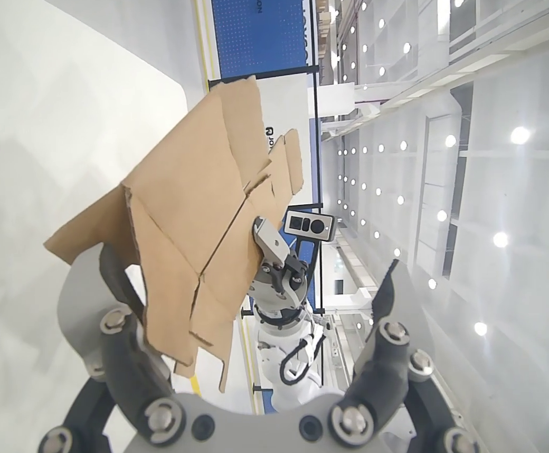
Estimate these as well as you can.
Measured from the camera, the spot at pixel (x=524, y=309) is 329 cm away.
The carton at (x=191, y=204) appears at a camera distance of 13 cm.
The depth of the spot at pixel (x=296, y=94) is 279 cm.
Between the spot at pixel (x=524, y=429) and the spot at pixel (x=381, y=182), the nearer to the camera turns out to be the spot at pixel (x=524, y=429).
